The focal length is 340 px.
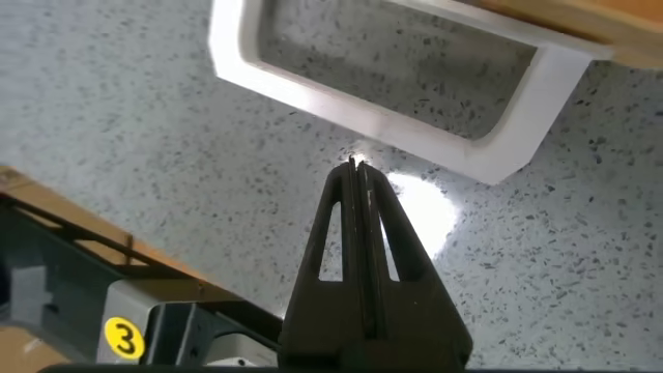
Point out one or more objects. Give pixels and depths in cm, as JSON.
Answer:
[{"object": "white loop handle", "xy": [394, 98], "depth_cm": 17.1}]

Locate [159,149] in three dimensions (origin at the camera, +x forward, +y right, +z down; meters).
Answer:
(0.231, -0.117, -0.028)

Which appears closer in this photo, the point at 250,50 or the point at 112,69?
the point at 250,50

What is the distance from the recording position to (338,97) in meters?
0.145

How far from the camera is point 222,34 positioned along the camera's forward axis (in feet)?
0.497

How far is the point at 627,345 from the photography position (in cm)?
17.1

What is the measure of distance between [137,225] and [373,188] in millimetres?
229

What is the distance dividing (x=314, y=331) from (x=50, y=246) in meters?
0.409

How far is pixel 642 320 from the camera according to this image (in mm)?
165

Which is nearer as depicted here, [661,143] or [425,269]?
[425,269]

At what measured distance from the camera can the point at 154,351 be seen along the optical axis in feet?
1.109

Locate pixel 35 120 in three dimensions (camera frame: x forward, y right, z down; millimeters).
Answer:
(262, -231, -55)

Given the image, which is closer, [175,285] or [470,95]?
[470,95]

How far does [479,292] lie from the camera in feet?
0.616

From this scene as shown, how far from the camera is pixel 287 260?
225 mm

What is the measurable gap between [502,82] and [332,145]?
0.293ft

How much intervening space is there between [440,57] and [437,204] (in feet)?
0.243

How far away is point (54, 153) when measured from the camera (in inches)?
10.52
